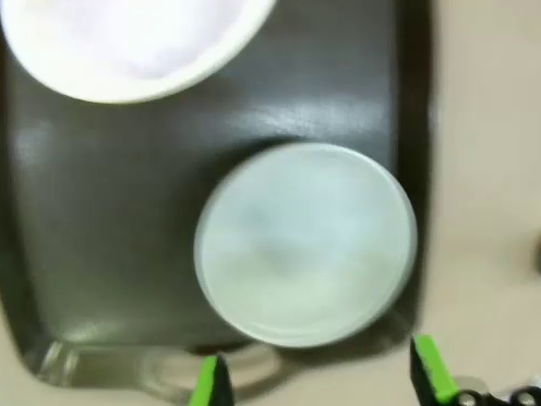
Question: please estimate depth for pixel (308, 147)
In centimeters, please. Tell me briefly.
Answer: Measured from the camera, pixel (308, 147) is 23.7 cm away.

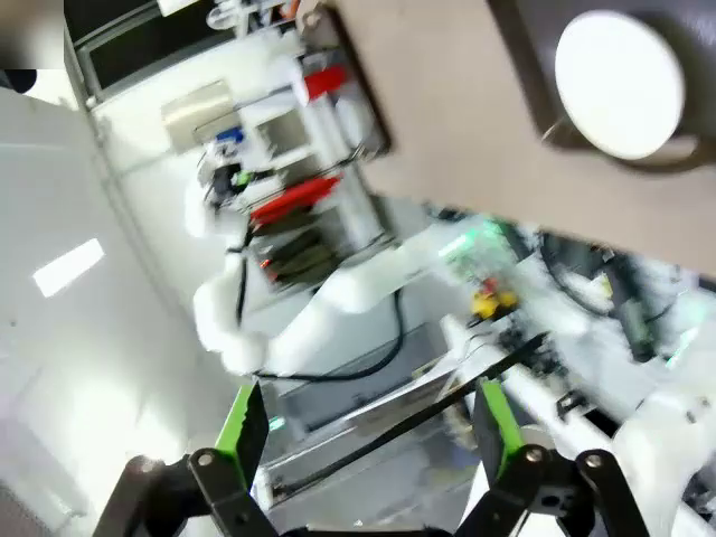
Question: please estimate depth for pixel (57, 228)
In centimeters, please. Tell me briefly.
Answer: Measured from the camera, pixel (57, 228) is 253.1 cm away.

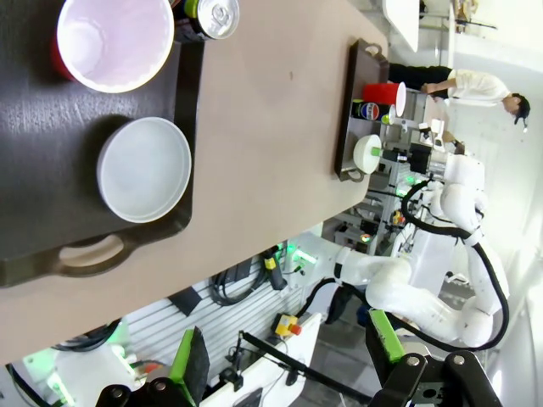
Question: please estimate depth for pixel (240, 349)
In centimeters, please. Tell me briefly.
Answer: Measured from the camera, pixel (240, 349) is 88.4 cm away.

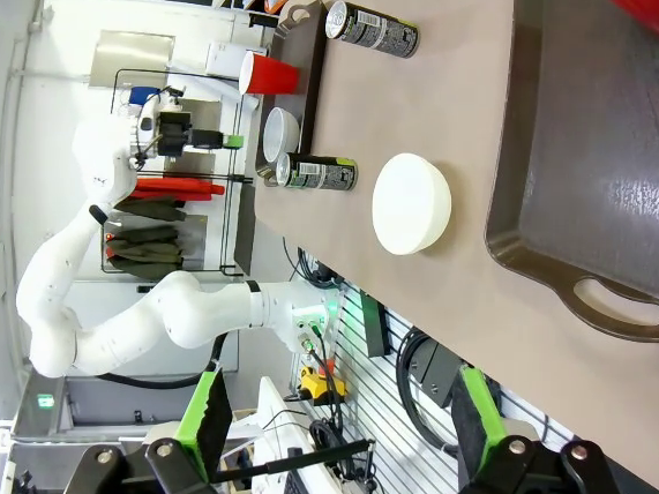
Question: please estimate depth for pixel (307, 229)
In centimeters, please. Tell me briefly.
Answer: Measured from the camera, pixel (307, 229) is 82.7 cm away.

